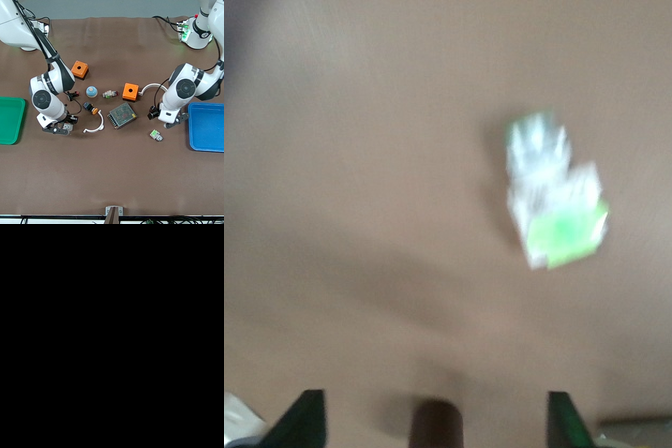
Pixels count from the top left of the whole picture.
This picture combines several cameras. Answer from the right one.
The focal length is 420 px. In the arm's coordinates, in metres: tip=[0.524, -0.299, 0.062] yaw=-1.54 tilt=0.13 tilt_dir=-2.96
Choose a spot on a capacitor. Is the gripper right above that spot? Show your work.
Capacitor: pixel (436, 446)
Going straight down, the gripper lands at: (441, 349)
Gap right in the picture ≈ -0.002 m
Gap up in the picture ≈ -0.035 m
Picture right, in the arm's axes = (cos(yaw), sin(yaw)) = (cos(-1.54), sin(-1.54)) = (0.031, -1.000)
Picture up, in the arm's axes = (-sin(yaw), cos(yaw)) = (1.000, 0.031)
Move = gap right × picture right + gap up × picture up = -0.002 × (0.031, -1.000) + (-0.035) × (1.000, 0.031) = (-0.035, 0.001) m
Goal = tip + move = (0.524, -0.299) + (-0.035, 0.001) = (0.489, -0.298) m
Length of the move = √((-0.035)² + 0.001²) = 0.035 m
Lined up (within 0.02 m)? 0.035 ≥ 0.02, so no
